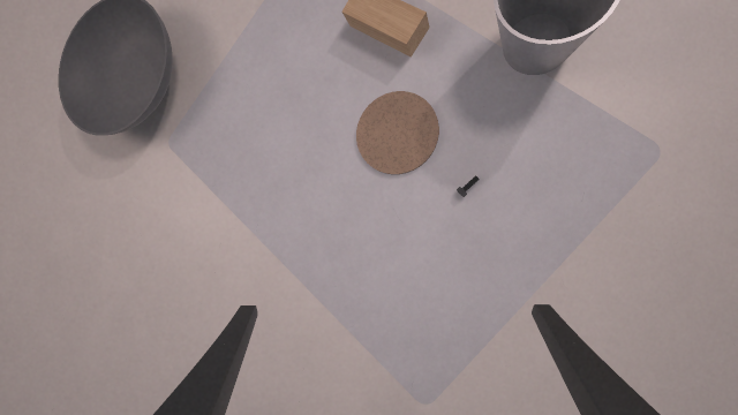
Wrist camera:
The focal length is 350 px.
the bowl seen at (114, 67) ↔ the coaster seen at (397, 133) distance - 42.7cm
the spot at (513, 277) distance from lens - 32.7cm
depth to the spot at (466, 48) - 35.5cm
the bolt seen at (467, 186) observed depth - 33.8cm
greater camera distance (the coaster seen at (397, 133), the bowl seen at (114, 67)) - the bowl
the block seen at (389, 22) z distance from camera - 35.2cm
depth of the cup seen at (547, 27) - 33.0cm
